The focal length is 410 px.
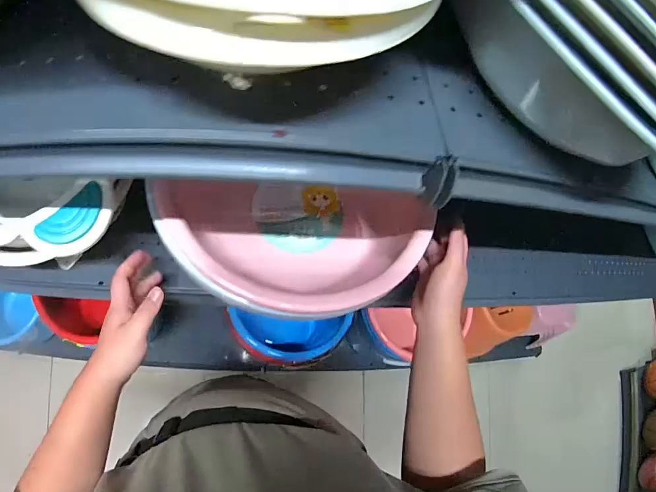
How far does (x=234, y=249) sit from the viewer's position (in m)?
0.576

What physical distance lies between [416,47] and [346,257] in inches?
13.97

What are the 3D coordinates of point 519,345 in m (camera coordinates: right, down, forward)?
(0.854, 0.416, 1.621)

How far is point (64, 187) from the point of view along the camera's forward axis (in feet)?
1.151

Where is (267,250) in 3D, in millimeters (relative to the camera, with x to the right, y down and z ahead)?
(-87, 6, 588)

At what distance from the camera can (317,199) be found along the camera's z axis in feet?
2.077

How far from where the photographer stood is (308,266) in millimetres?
595

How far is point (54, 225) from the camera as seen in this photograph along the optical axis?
1.115 feet

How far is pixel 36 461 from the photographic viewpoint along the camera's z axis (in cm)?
30.9

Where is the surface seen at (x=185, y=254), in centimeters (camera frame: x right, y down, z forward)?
(-15.5, 0.9, 43.1)

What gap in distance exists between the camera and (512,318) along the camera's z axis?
129.6cm

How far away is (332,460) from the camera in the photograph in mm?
315

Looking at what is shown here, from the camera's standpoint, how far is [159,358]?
1251 mm
